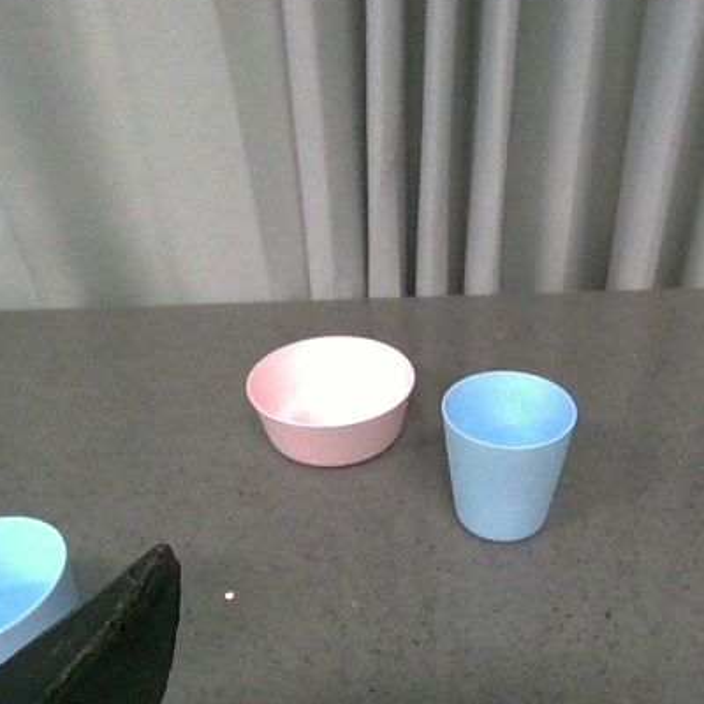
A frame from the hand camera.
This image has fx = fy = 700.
gripper opening for the cup at <507, 421>	6.4 centimetres.
the round pink bowl/the cup at <507, 421> farther from lens	The round pink bowl.
real length of the cup at <507, 421>	10.4 centimetres.
straight-line distance the cup at <507, 421> to the round pink bowl at <328, 396>	17.0 centimetres.
